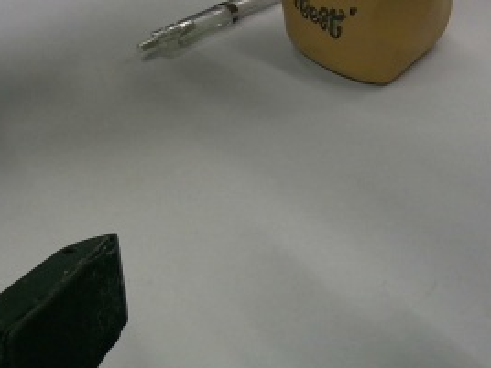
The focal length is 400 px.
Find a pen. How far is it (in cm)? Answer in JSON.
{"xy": [187, 32], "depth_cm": 24.1}
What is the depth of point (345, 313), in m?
0.14
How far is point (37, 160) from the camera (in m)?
0.20
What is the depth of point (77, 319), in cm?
7.1
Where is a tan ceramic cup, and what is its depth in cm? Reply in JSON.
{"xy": [365, 37], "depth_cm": 17.8}
